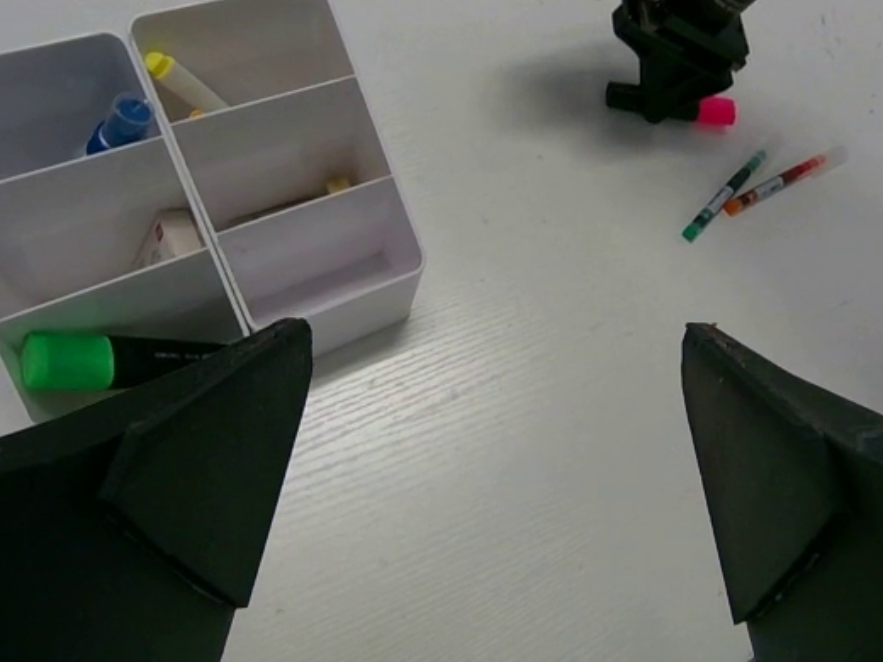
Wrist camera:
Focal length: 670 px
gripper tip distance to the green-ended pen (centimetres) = 38.7
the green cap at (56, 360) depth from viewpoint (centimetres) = 29.0
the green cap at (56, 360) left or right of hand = left
